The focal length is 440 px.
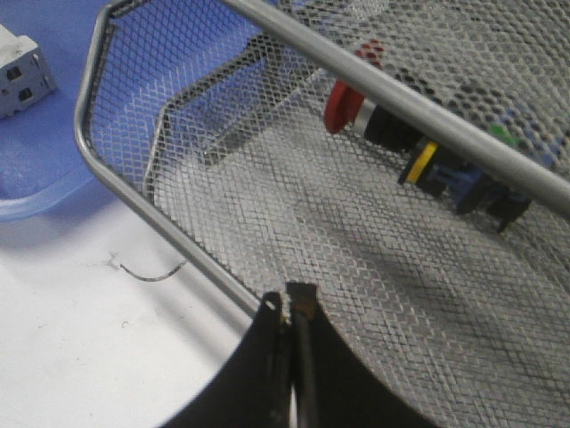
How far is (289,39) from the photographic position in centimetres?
11.6

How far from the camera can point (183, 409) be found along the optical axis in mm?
66

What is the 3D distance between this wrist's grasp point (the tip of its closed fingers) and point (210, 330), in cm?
11.8

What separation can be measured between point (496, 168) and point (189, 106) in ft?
0.521

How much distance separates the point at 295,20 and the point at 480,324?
19.1cm

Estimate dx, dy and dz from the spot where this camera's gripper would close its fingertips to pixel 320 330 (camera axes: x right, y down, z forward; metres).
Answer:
(0.005, -0.006, -0.026)

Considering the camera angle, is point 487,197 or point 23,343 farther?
point 23,343

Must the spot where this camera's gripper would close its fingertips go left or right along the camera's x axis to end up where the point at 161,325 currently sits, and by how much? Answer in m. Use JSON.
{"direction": "left", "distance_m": 0.064}

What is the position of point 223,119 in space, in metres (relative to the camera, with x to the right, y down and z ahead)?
(-0.034, -0.049, 0.254)

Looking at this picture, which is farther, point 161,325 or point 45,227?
point 45,227

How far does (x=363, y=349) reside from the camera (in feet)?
0.721

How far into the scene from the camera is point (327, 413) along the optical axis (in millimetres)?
63

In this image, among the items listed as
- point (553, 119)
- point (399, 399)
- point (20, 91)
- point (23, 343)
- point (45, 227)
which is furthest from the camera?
point (20, 91)

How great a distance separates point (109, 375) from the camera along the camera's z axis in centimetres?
20.7

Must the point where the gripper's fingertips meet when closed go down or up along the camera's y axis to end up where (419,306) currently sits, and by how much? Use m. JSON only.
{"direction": "down", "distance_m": 0.023}

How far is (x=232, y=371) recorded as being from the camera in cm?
7.7

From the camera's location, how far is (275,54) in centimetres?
25.0

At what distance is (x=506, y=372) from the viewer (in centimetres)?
21.8

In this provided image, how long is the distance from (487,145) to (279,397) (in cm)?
6.8

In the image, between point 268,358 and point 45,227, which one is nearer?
point 268,358

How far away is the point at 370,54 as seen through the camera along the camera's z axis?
108 mm

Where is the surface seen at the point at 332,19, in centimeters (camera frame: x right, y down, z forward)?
(1.6, -5.8, 13.9)

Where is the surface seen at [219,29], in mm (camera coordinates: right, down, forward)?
(-31, -86, 218)

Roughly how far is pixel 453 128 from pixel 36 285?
21.8cm

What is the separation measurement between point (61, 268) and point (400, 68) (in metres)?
0.202

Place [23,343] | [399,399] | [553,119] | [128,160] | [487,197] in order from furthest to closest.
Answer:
1. [23,343]
2. [128,160]
3. [487,197]
4. [553,119]
5. [399,399]
